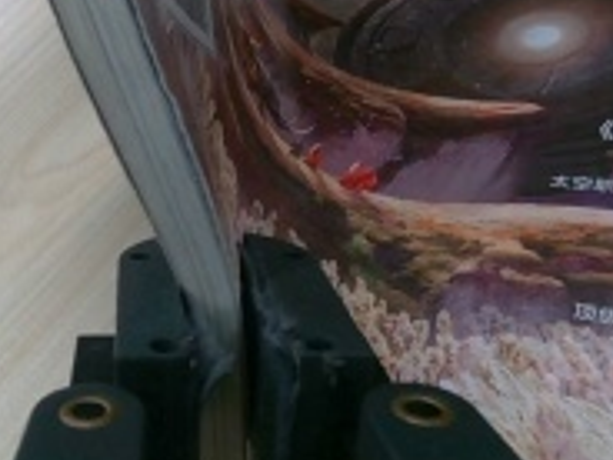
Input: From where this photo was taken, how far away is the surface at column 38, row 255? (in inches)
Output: 7.6 inches
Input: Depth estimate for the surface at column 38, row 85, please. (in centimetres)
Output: 24.5 centimetres
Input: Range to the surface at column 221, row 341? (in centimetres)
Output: 8.7 centimetres
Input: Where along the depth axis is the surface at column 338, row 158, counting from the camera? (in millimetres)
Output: 185 millimetres
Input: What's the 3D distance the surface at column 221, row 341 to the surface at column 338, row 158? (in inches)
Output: 4.1 inches
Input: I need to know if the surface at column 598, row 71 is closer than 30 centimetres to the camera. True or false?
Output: true
